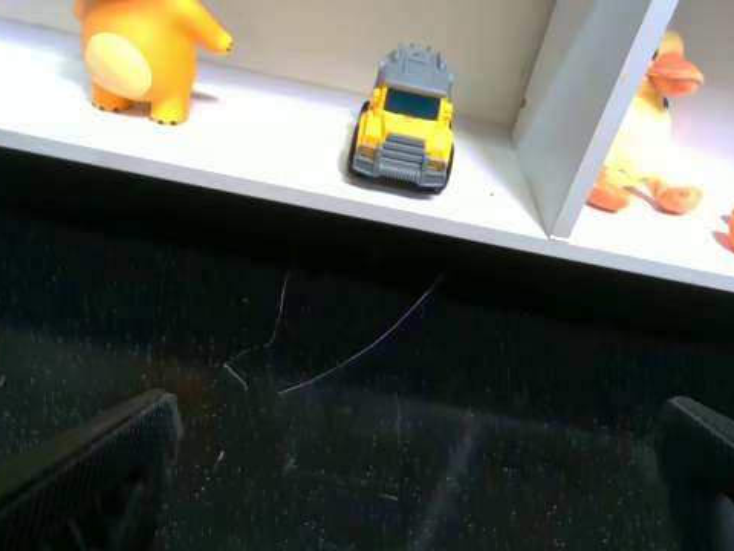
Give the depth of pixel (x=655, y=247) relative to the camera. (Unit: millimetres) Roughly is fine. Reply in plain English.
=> 304 millimetres or so.
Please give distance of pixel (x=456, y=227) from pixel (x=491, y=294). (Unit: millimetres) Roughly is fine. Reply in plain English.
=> It comes to 130 millimetres.
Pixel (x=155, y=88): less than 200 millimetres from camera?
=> No.
